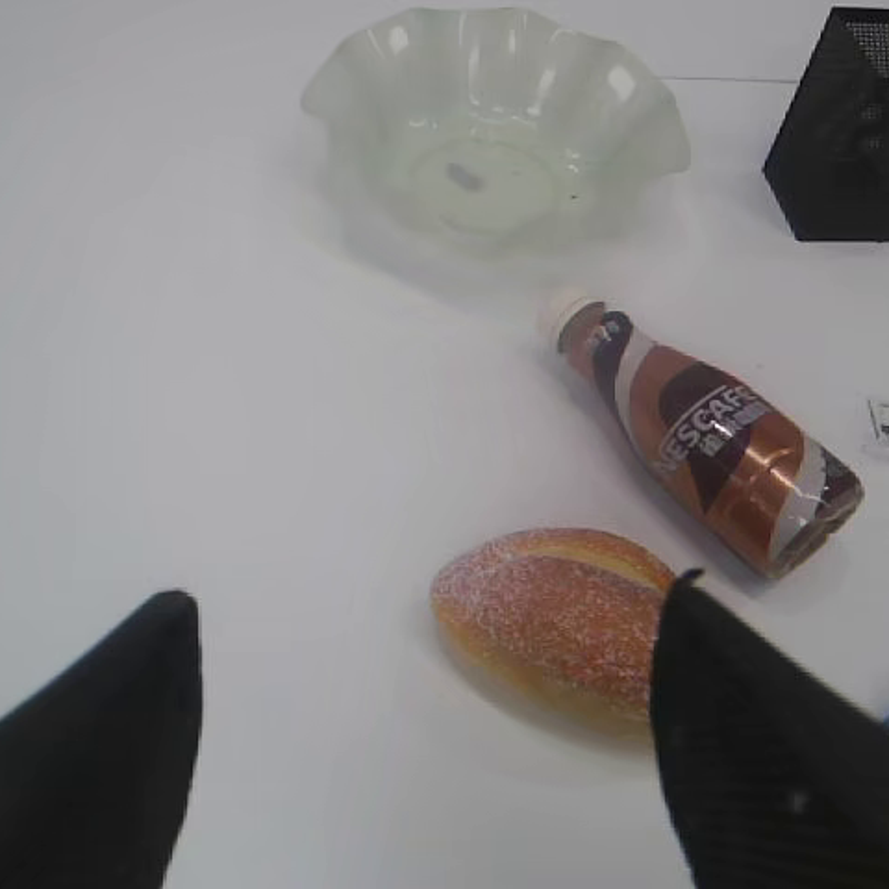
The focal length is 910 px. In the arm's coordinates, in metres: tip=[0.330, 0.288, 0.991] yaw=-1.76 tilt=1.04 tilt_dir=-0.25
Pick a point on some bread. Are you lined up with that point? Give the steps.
Bread: at (558, 617)
Where the gripper would land, going straight down: below the image
Offset right in the image: about 0.066 m
Offset up in the image: about 0.090 m
Image right, in the arm's axes = (cos(yaw), sin(yaw)) = (cos(-1.76), sin(-1.76)) = (-0.188, -0.982)
Image up, in the arm's axes = (-sin(yaw), cos(yaw)) = (0.982, -0.188)
Move = offset right * image right + offset up * image up = 0.066 * (-0.188, -0.982) + 0.090 * (0.982, -0.188) = (0.076, -0.082) m
Goal = tip + move = (0.330, 0.288) + (0.076, -0.082) = (0.406, 0.206) m
Distance to move = sqrt(0.076^2 + (-0.082)^2) = 0.112 m
Lined up (within 0.02 m)? 0.112 >= 0.02, so no
